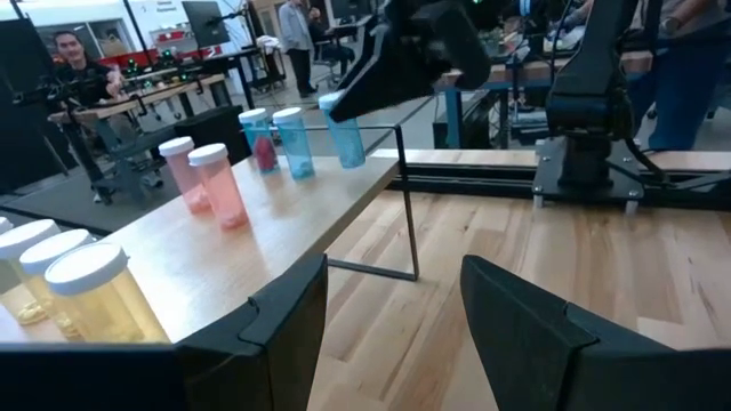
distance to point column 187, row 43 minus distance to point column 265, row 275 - 3.45 m
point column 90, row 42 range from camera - 3.79 m
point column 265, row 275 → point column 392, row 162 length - 0.17 m
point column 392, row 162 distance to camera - 0.35 m
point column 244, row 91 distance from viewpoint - 4.14 m
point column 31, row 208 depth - 3.31 m
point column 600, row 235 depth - 0.43 m
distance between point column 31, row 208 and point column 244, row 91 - 2.27 m
